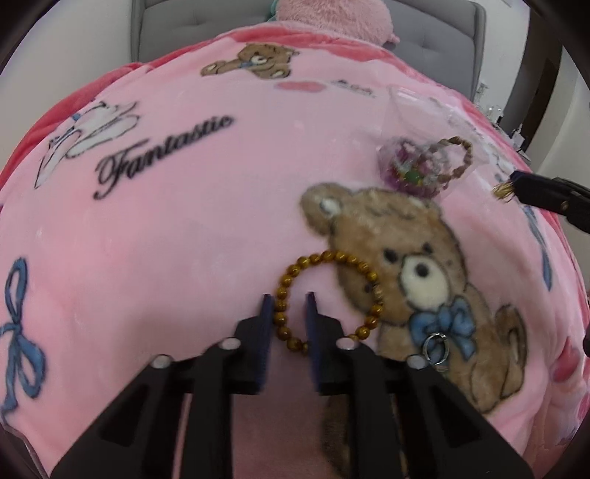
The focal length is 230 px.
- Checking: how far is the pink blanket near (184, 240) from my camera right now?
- 5.4 inches
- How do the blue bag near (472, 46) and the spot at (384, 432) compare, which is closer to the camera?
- There isn't a blue bag in this view.
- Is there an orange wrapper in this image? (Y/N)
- N
